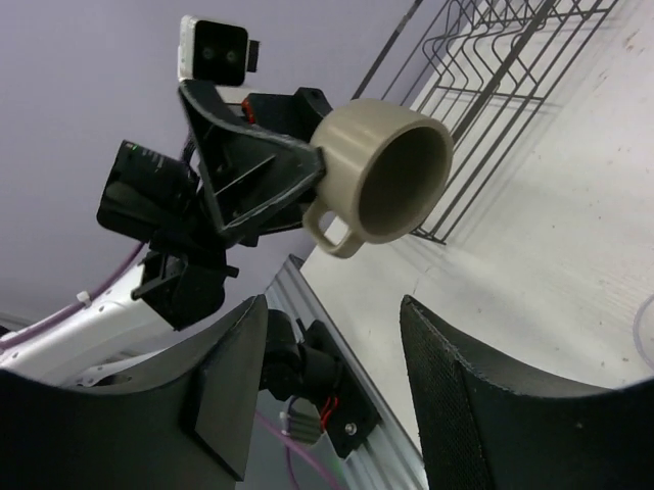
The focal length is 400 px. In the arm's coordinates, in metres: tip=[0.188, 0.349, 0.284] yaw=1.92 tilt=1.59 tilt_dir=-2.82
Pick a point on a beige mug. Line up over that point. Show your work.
Beige mug: pixel (358, 142)
Spot straight below the gripper: (614, 443)
Offset right in the picture: about 0.024 m (measured parallel to the ground, though from here the point appears left of the landing spot)
Offset up in the picture: about 0.070 m
Picture right, in the arm's axes = (cos(yaw), sin(yaw)) = (cos(1.92), sin(1.92)) = (-0.342, 0.940)
Picture up, in the arm's axes = (-sin(yaw), cos(yaw)) = (-0.940, -0.342)
Move = offset right * picture right + offset up * picture up = 0.024 * (-0.342, 0.940) + 0.070 * (-0.940, -0.342) = (-0.074, -0.001) m
Target = tip + move = (0.188, 0.349) + (-0.074, -0.001) = (0.114, 0.348) m
Length of the move = sqrt((-0.074)^2 + (-0.001)^2) = 0.074 m
Already lined up (within 0.02 m)? 0.074 >= 0.02, so no
